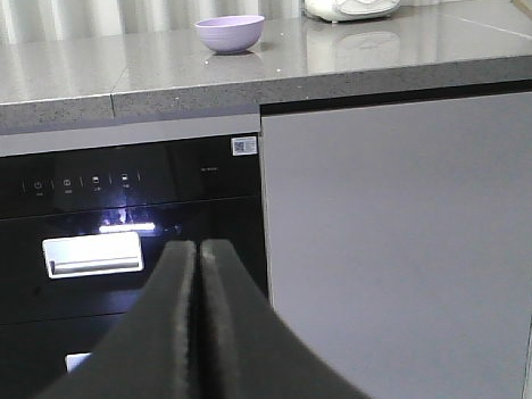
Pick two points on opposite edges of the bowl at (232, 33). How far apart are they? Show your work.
Actual size ≈ 11.9 cm
Opposite edges: (201, 38), (260, 30)
Apparent size = √((260 − 201)² + (38 − 30)²) = 60 px
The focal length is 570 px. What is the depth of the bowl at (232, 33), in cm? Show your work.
Depth = focal length × actual size / apparent size = 570 × 11.9 / 60 = 113.0 cm
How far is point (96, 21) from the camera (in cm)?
150.7
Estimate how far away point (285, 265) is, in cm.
101.0
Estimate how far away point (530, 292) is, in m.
1.011
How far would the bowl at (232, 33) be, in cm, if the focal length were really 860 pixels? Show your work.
Depth = focal length × actual size / apparent size = 860 × 11.9 / 60 = 170.6 cm
